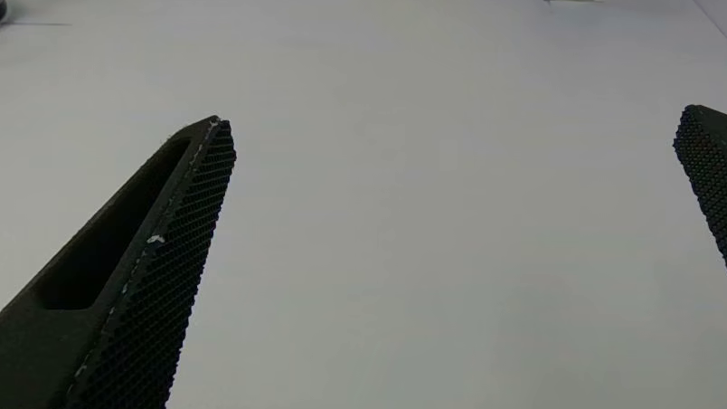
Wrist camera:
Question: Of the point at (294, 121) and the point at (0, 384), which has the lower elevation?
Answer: Of the point at (294, 121) and the point at (0, 384), the point at (294, 121) is lower.

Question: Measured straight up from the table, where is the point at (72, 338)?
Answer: Measured up from the table, the point at (72, 338) is at 148 mm.

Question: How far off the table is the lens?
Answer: The camera is 211 mm above the table.

